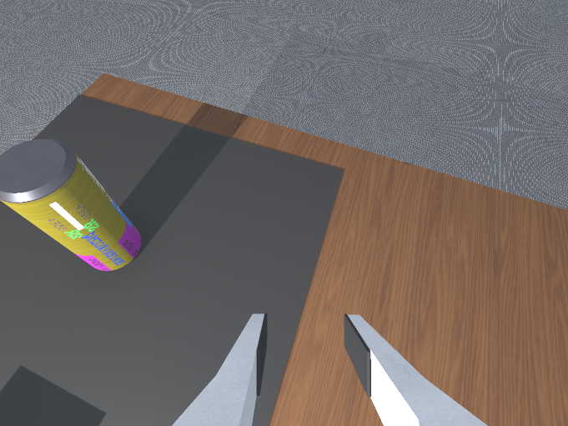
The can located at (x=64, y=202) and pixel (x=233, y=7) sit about 2.587 m from each other.
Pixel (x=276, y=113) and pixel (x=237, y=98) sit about 0.256 m from each other.
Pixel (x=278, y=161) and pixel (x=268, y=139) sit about 0.040 m from each other.
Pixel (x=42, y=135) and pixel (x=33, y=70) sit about 2.018 m from each other.
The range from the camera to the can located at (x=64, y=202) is 0.206 m.
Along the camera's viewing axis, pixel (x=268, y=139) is 0.402 m out.
